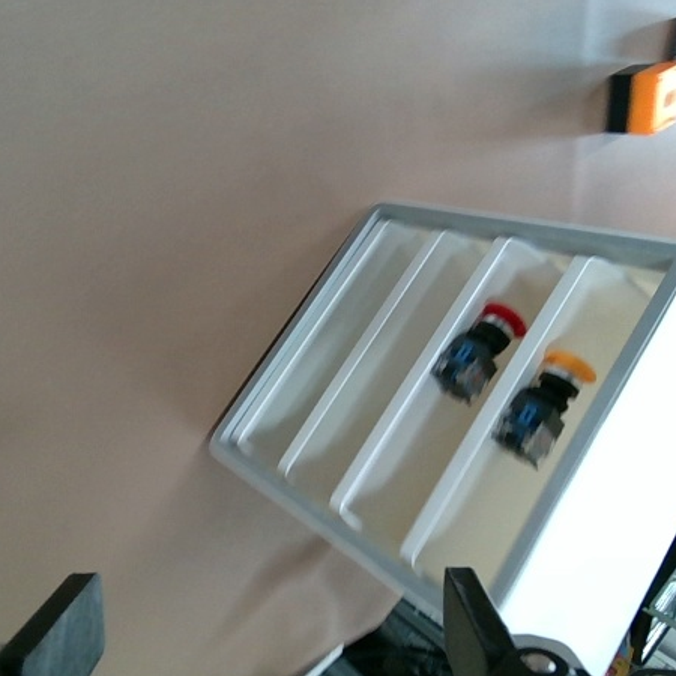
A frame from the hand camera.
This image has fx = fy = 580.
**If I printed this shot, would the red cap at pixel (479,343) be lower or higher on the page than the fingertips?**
In the shot, the red cap at pixel (479,343) appears higher than the fingertips.

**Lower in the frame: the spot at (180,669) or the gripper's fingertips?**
In the frame, the spot at (180,669) appears lower than the gripper's fingertips.

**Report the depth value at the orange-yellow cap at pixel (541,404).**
I'd say 39.8 cm.

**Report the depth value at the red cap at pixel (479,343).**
I'd say 44.6 cm.

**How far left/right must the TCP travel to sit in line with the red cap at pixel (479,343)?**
13.8 cm right, more or less.

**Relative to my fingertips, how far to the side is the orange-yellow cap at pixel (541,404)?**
Best guess: 16.7 cm right.

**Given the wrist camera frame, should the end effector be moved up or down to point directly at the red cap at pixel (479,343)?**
Should be up.

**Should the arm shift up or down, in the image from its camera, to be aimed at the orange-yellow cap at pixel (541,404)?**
Up, in its own frame.

